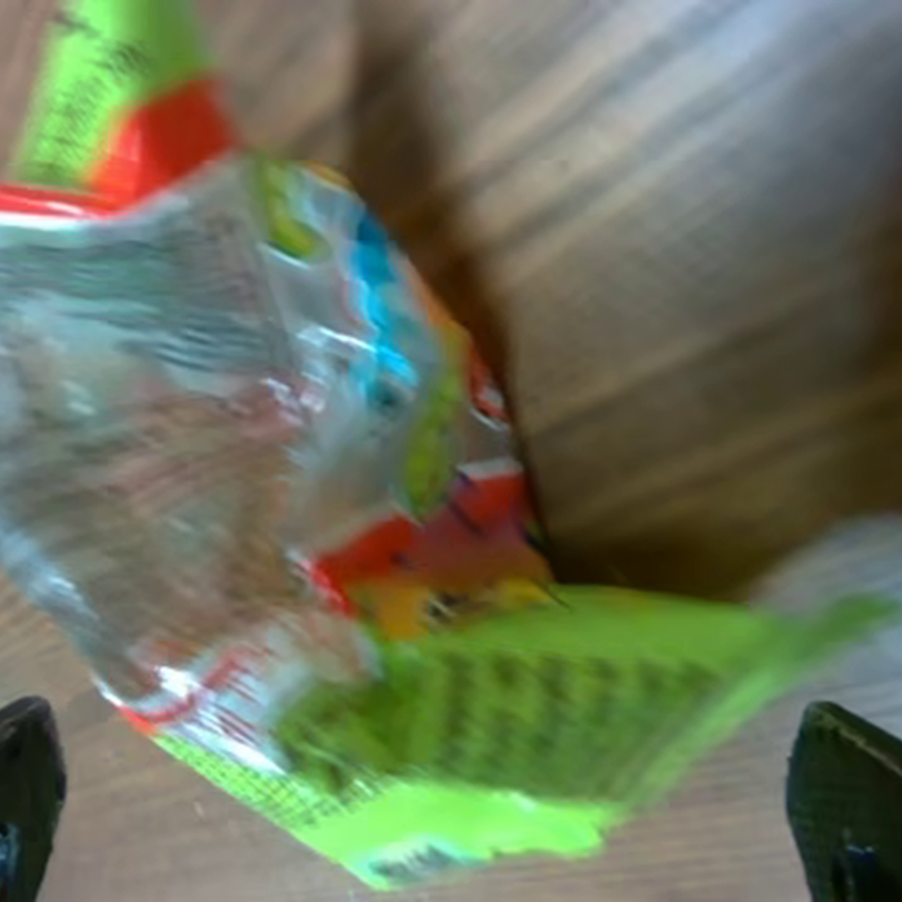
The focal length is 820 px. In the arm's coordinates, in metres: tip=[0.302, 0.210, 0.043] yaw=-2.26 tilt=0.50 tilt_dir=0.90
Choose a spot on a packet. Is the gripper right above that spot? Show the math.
Packet: pixel (181, 389)
Where the gripper would land: (419, 745)
Error right in the picture ~ -0.033 m
Error up in the picture ~ 0.038 m
Picture right, in the arm's axes = (cos(yaw), sin(yaw)) = (cos(-2.26), sin(-2.26)) = (-0.636, -0.772)
Picture up, in the arm's axes = (-sin(yaw), cos(yaw)) = (0.772, -0.636)
Move = error right * picture right + error up * picture up = -0.033 * (-0.636, -0.772) + 0.038 * (0.772, -0.636) = (0.050, 0.001) m
New position = tip + move = (0.302, 0.210) + (0.050, 0.001) = (0.352, 0.211) m
Length of the move = sqrt(0.050**2 + 0.001**2) = 0.050 m
Lined up (within 0.02 m)? 0.050 >= 0.02, so no
